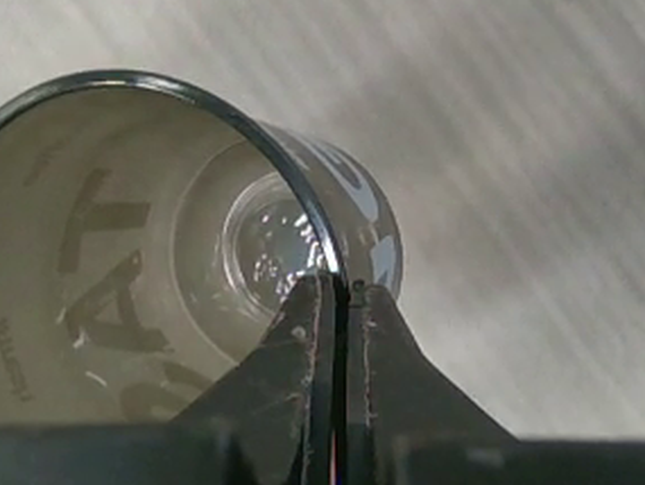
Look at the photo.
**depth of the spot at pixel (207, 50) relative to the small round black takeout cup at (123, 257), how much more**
about 131 mm

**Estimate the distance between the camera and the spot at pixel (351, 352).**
about 111 mm

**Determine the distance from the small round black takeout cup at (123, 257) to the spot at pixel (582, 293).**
about 167 mm

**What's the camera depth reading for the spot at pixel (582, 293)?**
about 304 mm

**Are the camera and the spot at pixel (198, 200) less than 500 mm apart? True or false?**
true

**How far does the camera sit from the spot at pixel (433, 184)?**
about 318 mm

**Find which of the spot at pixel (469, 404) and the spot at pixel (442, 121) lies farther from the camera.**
the spot at pixel (442, 121)

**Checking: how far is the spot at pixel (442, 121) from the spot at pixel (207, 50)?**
about 96 mm

